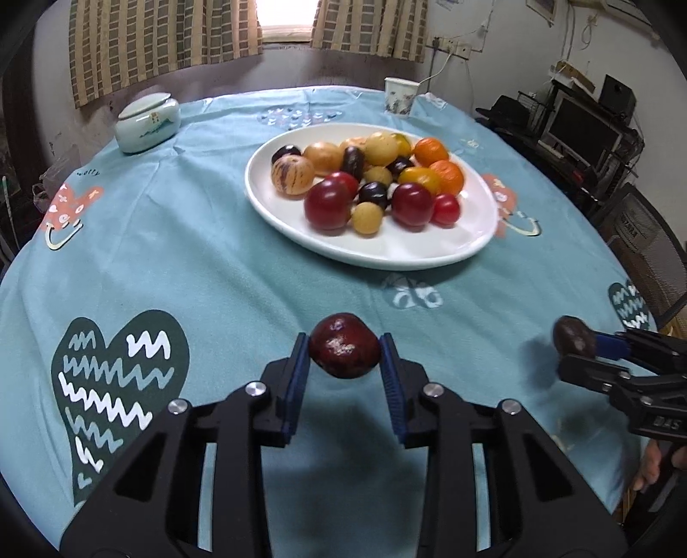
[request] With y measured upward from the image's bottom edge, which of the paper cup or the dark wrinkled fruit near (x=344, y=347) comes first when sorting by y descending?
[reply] The paper cup
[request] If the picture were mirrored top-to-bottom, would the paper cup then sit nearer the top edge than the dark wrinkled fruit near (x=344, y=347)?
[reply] No
